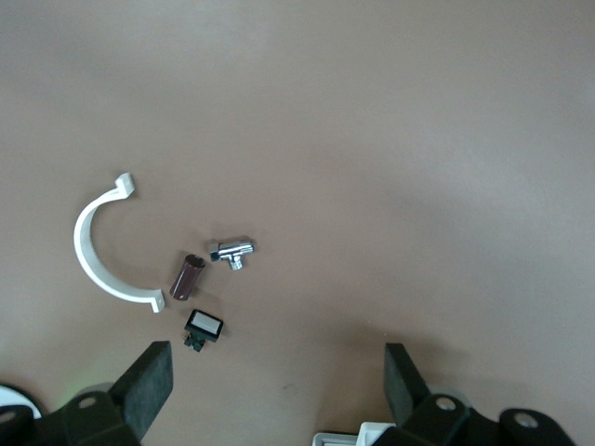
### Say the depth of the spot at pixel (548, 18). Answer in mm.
400 millimeters.

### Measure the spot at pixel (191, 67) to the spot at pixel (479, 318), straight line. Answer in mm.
532 millimeters.

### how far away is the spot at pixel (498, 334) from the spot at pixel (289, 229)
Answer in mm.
369 millimeters.

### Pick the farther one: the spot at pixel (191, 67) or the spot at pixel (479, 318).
The spot at pixel (479, 318).

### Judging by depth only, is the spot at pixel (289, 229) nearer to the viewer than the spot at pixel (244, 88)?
No.

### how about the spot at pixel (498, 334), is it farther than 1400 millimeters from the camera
No.

